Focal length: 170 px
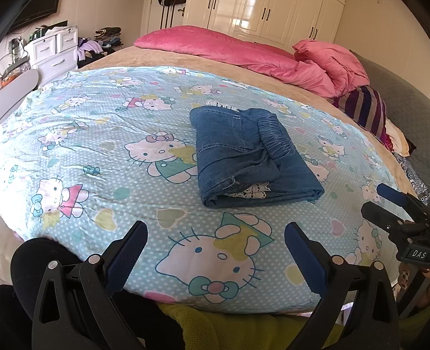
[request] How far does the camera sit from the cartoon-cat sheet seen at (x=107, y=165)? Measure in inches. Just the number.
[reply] 8.1
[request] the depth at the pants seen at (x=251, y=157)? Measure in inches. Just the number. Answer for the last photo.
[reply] 8.0
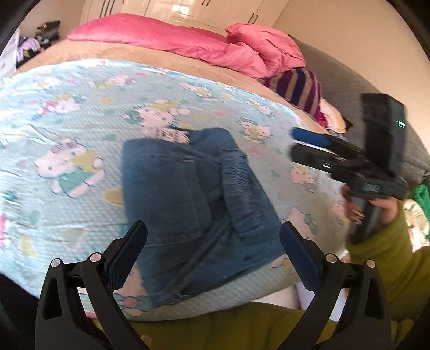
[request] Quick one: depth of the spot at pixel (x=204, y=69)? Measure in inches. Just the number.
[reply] 24.0
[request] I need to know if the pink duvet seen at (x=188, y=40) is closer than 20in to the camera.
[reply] no
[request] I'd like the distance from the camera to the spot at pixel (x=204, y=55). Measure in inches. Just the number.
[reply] 26.6
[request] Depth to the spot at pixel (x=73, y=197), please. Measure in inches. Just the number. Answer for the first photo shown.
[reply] 6.4
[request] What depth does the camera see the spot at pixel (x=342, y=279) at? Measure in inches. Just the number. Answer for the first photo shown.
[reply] 1.9
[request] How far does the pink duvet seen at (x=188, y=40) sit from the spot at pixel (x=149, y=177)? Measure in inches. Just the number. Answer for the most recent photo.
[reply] 34.0
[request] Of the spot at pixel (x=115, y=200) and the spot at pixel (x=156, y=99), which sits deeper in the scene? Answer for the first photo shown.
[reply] spot at pixel (x=156, y=99)
